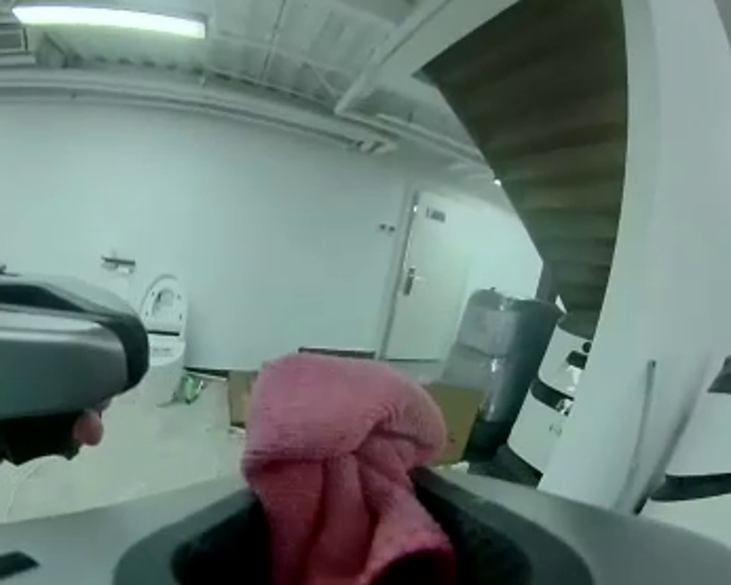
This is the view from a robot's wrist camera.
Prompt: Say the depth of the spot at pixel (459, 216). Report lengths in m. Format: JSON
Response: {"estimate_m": 3.82}

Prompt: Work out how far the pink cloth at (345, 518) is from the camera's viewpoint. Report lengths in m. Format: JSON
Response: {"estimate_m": 0.07}

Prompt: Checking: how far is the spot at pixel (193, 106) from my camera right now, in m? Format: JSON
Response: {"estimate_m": 2.40}

